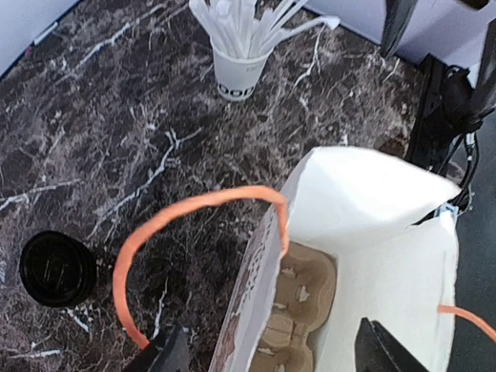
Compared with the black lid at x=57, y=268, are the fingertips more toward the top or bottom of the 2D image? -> Bottom.
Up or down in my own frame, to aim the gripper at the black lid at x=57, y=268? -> Down.
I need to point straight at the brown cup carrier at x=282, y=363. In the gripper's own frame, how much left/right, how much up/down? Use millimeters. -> Right by 20 mm; down by 290 mm.
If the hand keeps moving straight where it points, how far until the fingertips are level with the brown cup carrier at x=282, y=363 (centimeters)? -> About 17 cm.
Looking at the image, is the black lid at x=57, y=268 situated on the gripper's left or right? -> Left.
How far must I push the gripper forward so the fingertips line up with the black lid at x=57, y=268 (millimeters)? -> About 182 mm.
